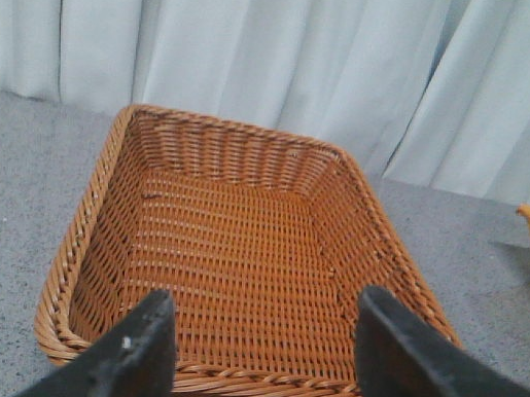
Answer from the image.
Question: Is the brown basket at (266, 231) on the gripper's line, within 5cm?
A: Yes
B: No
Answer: B

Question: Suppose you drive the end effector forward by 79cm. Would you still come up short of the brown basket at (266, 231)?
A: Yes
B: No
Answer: B

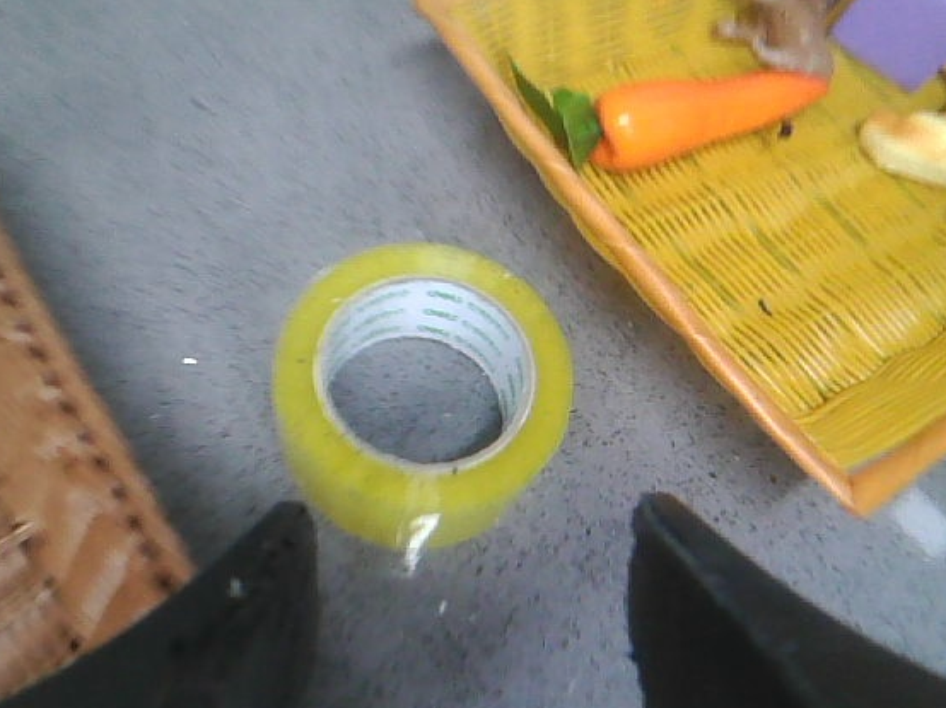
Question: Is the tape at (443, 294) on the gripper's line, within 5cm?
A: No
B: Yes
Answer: B

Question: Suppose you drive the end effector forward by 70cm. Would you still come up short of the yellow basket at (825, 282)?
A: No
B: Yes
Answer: A

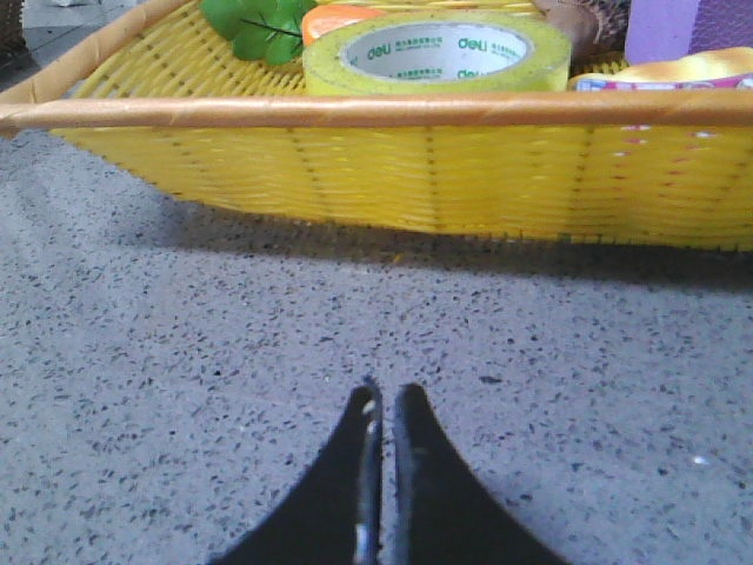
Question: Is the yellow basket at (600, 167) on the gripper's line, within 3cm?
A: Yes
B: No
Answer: B

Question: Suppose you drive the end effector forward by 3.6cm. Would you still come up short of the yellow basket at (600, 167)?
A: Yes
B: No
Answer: A

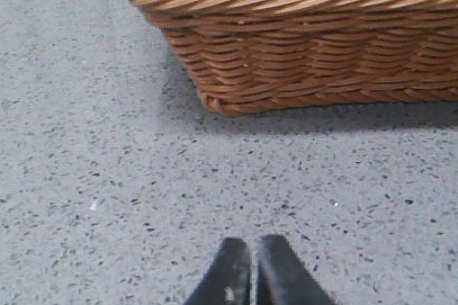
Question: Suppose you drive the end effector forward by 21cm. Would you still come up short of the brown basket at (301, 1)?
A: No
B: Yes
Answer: A

